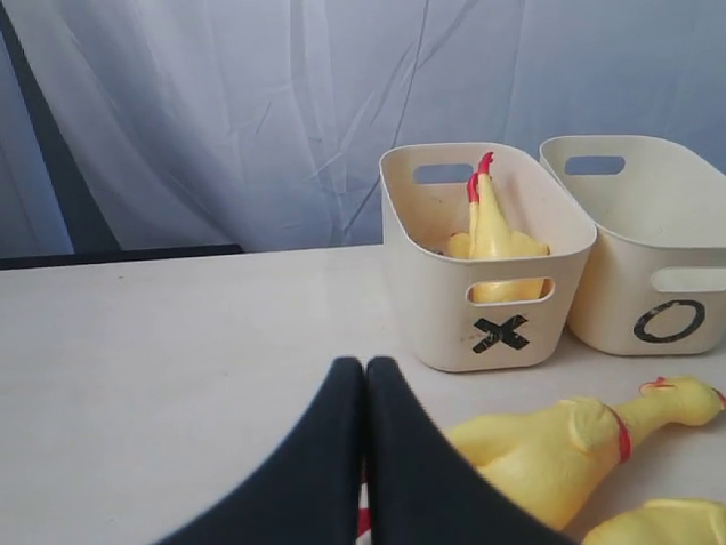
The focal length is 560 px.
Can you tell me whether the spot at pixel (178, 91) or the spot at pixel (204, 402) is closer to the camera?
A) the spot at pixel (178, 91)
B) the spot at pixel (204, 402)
B
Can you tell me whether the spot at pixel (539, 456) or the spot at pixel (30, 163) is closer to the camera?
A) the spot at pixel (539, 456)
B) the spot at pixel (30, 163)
A
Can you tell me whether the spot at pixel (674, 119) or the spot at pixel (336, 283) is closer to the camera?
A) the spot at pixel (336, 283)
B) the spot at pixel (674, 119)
A
